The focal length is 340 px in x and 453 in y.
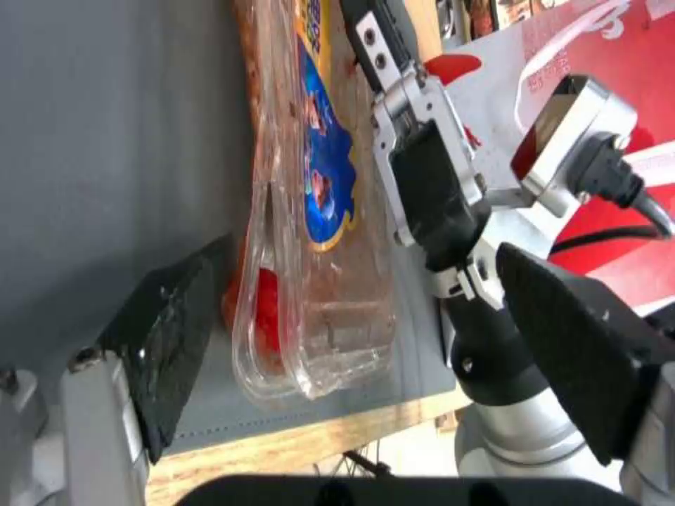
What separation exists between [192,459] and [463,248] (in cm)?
12.5

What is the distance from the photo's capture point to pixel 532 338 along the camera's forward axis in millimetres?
107

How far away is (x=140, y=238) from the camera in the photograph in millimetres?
111

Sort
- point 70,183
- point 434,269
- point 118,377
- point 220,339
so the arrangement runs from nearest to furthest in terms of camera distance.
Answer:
point 118,377, point 70,183, point 220,339, point 434,269

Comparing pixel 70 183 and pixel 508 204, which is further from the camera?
pixel 508 204

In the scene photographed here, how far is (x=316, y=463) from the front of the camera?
0.162 metres

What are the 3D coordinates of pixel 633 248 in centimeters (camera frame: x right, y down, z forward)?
(23.0, -0.3, 26.7)

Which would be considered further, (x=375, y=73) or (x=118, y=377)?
(x=375, y=73)

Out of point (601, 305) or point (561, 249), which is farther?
point (561, 249)

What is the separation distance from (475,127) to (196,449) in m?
0.343

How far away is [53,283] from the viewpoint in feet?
0.293

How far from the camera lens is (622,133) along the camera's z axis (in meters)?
0.140

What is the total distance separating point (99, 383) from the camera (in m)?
0.067

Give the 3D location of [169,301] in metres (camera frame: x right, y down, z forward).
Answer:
(-0.042, 0.009, 0.086)

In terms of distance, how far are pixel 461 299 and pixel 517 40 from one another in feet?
0.915

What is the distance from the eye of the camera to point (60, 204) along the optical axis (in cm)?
9.3

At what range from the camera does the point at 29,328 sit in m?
0.084

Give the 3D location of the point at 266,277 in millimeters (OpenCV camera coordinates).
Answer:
(-25, 7, 123)

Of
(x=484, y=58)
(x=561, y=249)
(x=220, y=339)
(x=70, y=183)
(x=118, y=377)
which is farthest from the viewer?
(x=484, y=58)

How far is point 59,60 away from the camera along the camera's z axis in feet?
0.321

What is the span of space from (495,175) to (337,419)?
0.253 m

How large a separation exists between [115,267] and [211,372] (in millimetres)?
41
